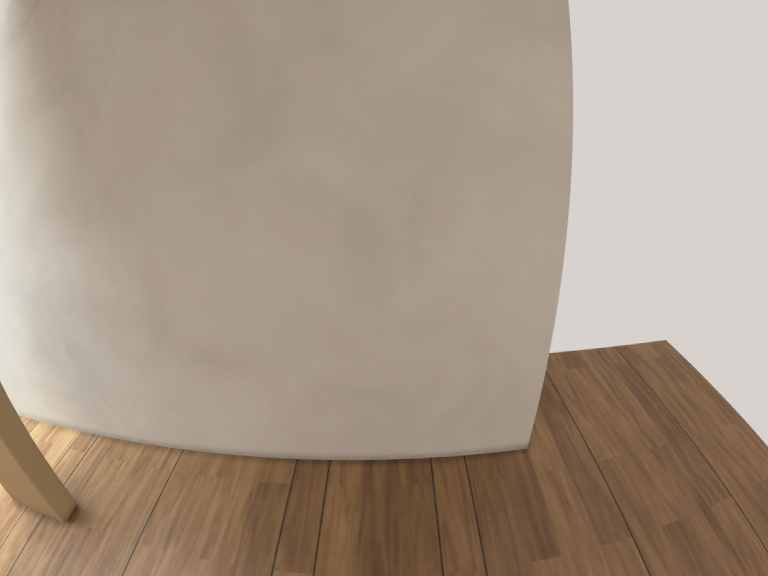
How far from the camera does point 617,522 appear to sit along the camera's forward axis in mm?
970

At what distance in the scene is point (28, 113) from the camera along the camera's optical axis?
0.838m

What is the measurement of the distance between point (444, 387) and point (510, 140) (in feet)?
2.604

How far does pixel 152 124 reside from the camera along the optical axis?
2.941ft

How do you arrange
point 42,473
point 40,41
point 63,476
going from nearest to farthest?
1. point 40,41
2. point 42,473
3. point 63,476

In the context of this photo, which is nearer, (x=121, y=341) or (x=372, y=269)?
(x=372, y=269)

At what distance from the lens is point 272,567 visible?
0.939m

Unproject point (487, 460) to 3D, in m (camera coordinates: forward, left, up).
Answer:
(1.335, -0.396, -0.660)

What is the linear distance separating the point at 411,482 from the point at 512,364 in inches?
22.02

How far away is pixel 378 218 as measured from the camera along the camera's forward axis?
101.5 cm

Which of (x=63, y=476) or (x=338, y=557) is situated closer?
(x=338, y=557)

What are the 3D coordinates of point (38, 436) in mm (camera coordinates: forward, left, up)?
(1320, 1797, -773)

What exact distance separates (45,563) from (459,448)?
167.9 centimetres

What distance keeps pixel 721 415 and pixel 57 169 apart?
2.954 metres

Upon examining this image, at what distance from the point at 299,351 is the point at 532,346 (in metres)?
0.748

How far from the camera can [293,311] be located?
3.697ft

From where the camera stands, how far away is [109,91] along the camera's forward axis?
845 millimetres

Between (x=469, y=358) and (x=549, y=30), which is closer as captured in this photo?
(x=549, y=30)

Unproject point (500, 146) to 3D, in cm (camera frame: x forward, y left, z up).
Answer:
(93.3, -30.6, 37.2)

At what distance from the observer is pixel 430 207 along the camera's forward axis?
1002 mm

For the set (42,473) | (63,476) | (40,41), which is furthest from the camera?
(63,476)

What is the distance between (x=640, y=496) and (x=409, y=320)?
1092 millimetres

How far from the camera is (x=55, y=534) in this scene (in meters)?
0.865
